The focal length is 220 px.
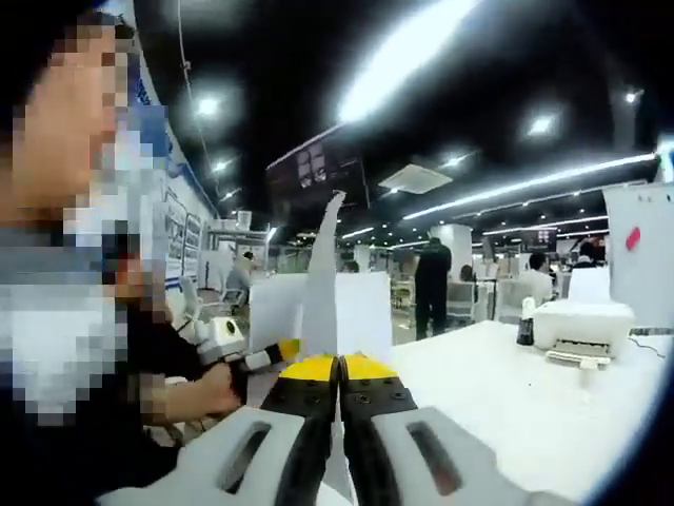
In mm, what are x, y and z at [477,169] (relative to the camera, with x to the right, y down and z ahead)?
(2379, -1479, 3018)

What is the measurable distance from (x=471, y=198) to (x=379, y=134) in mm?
2590

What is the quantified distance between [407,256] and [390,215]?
1126 mm

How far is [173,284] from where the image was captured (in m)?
2.349

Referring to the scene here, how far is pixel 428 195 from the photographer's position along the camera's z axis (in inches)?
181.59

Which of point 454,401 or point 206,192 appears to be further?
point 206,192

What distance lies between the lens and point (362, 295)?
31.9cm

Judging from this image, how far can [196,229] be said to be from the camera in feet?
11.177

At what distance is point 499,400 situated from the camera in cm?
30.2

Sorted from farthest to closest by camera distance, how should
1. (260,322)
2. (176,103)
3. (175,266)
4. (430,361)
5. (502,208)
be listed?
(502,208) → (175,266) → (176,103) → (430,361) → (260,322)

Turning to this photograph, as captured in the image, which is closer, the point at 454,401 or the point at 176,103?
the point at 454,401

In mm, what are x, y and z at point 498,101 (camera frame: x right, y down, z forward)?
(1790, -1719, 1504)

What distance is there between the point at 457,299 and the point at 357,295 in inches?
116.34

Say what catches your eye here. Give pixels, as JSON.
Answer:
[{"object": "white printer", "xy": [585, 320]}, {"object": "small bottle", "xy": [528, 329]}, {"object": "papers", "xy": [320, 285]}, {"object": "table", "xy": [507, 395]}]

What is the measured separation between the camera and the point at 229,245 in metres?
4.803

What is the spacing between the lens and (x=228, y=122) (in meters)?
2.258

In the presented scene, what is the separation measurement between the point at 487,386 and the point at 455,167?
140.14 inches

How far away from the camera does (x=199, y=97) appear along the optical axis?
165.3 cm
